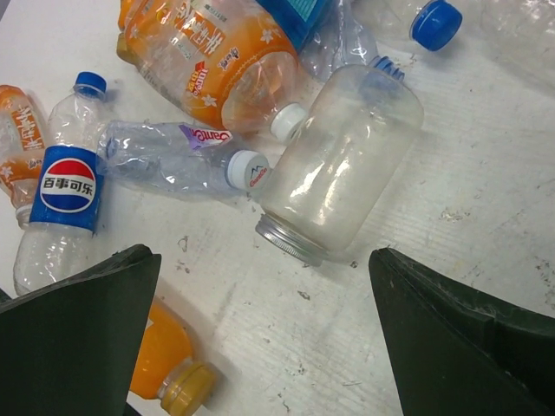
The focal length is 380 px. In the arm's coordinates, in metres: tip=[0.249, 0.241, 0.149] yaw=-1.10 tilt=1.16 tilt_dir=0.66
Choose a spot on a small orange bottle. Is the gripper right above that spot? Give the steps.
Small orange bottle: pixel (174, 379)
Where the gripper would land: (344, 277)
Error right in the image ≈ -0.117 m
Error up in the image ≈ -0.072 m
Image right, in the arm's axes = (cos(yaw), sin(yaw)) = (cos(-1.10), sin(-1.10)) = (0.454, -0.891)
Image up, in the arm's axes = (-sin(yaw), cos(yaw)) = (0.891, 0.454)
Move = error right · image right + error up · image up = -0.117 · (0.454, -0.891) + (-0.072) · (0.891, 0.454) = (-0.117, 0.072) m
New position = tip + move = (0.249, 0.241) + (-0.117, 0.072) = (0.132, 0.313) m
Length of the move = √((-0.117)² + 0.072²) = 0.137 m
Lined up (within 0.02 m)? 0.137 ≥ 0.02, so no
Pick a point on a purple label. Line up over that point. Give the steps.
Purple label: pixel (203, 138)
Where the gripper would land: (344, 277)
Error right in the image ≈ -0.110 m
Error up in the image ≈ 0.120 m
Image right, in the arm's axes = (cos(yaw), sin(yaw)) = (cos(-1.10), sin(-1.10)) = (0.454, -0.891)
Image up, in the arm's axes = (-sin(yaw), cos(yaw)) = (0.891, 0.454)
Move = error right · image right + error up · image up = -0.110 · (0.454, -0.891) + 0.120 · (0.891, 0.454) = (0.057, 0.152) m
New position = tip + move = (0.249, 0.241) + (0.057, 0.152) = (0.306, 0.393) m
Length of the move = √(0.057² + 0.152²) = 0.162 m
Lined up already (within 0.02 m)? 0.162 ≥ 0.02, so no
